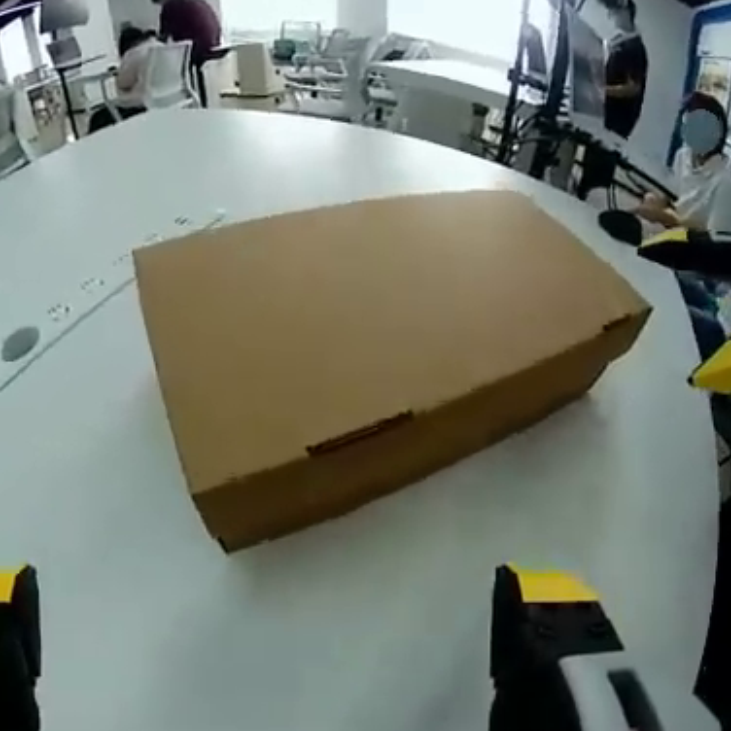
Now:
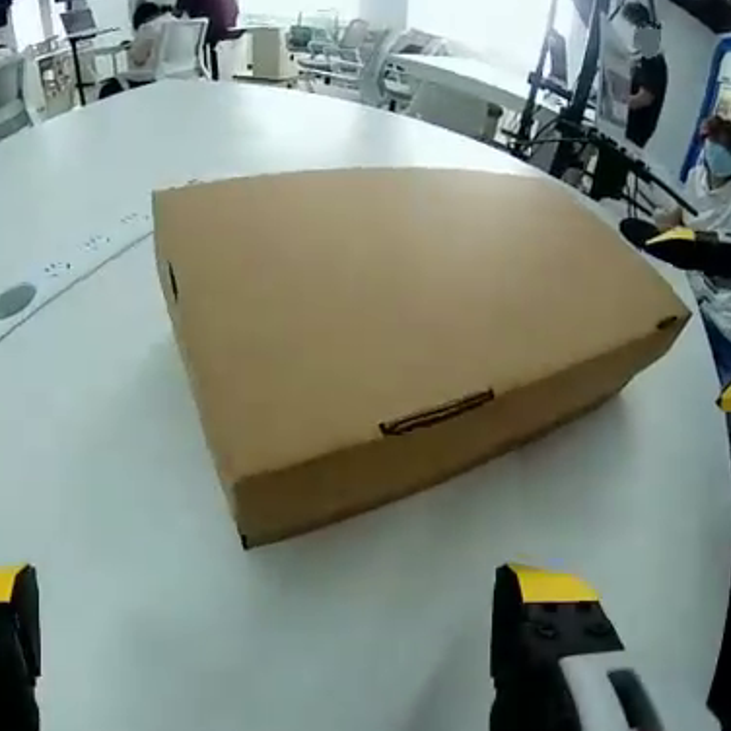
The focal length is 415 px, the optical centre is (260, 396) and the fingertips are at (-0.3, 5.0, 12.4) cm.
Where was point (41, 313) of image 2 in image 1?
[47, 354]
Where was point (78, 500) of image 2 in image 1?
[81, 519]
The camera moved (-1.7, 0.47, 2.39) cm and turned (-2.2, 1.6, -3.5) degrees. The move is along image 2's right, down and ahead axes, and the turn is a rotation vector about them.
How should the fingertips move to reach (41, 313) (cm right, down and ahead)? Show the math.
Same point in image 1: (47, 354)
Lens distortion: too large to triangulate
Estimated depth ≈ 27.2 cm
Right of the camera ≈ -16.2 cm
Down from the camera ≈ -6.1 cm
From the fingertips = (right, down, depth) − fingertips = (-16.2, -6.1, 27.2) − (-0.3, 5.0, 12.4) = (-15.9, -11.1, 14.8) cm
Is that point where the fingertips would close? no
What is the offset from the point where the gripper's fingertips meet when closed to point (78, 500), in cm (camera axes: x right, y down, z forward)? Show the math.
Same point in image 1: (81, 519)
Lens distortion: too large to triangulate
Estimated depth ≈ 19.2 cm
Right of the camera ≈ -9.3 cm
Down from the camera ≈ 5.3 cm
From the fingertips = (right, down, depth) − fingertips = (-9.3, 5.3, 19.2) − (-0.3, 5.0, 12.4) = (-9.0, 0.3, 6.8) cm
Is that point where the fingertips would close? no
